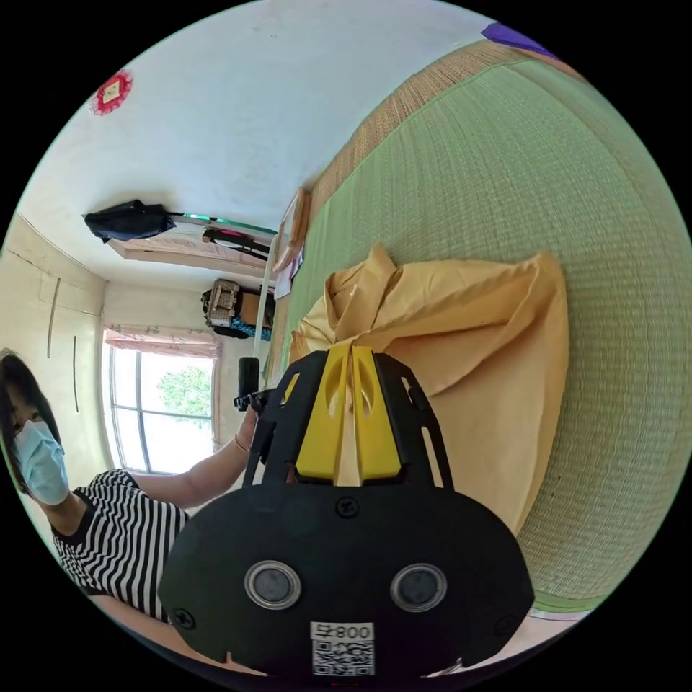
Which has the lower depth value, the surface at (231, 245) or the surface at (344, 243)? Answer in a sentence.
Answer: It looks like the surface at (344, 243) is nearer.
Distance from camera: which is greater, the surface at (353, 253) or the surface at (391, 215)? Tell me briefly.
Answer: Farther: the surface at (353, 253)
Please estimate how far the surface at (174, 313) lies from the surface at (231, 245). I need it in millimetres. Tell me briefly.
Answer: Best guess: 1865 millimeters.
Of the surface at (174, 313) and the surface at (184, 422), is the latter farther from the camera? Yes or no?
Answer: yes
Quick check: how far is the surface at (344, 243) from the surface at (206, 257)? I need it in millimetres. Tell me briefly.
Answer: Around 1906 millimeters, point to point.
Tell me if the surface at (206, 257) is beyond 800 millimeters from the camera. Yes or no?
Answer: yes
